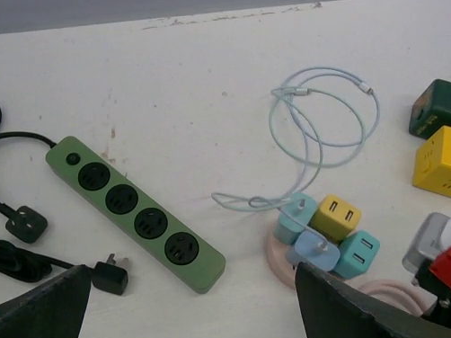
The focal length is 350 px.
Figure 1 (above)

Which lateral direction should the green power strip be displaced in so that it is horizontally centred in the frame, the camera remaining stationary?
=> right
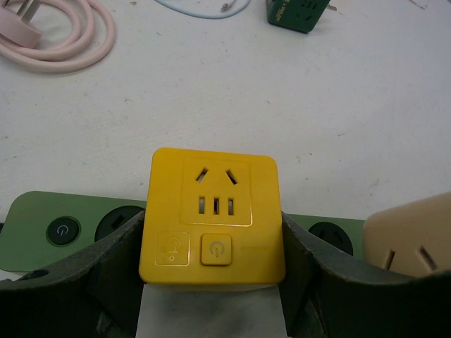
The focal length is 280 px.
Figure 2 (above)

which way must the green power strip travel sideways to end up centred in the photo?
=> right
